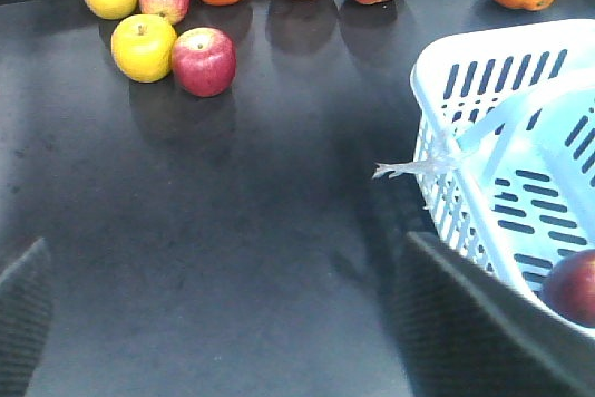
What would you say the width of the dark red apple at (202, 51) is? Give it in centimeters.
7.1

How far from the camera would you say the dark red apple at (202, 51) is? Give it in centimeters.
61.2

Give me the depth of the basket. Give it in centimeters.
54.7

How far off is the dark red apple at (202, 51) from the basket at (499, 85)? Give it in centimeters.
30.4

